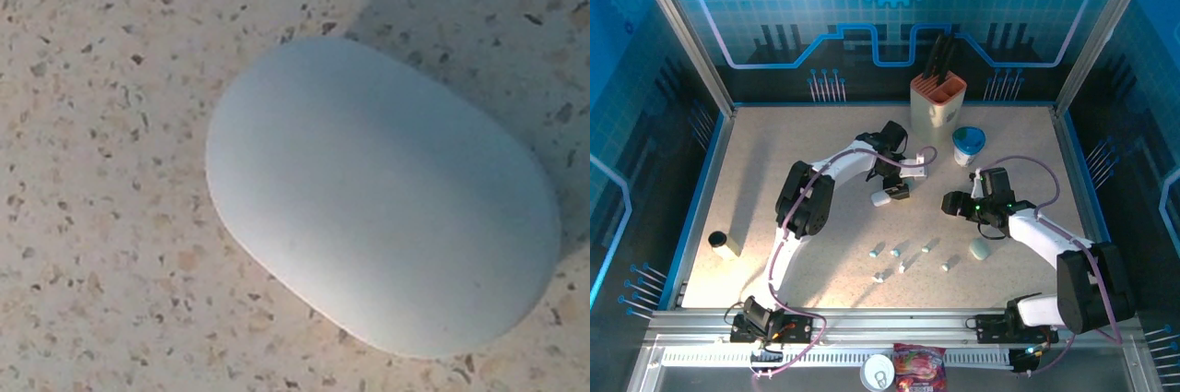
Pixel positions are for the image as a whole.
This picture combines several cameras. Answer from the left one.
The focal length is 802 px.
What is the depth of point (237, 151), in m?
0.135
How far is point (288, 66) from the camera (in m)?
0.132
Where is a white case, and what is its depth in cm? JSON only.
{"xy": [382, 199], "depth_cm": 12.2}
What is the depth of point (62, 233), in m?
0.183
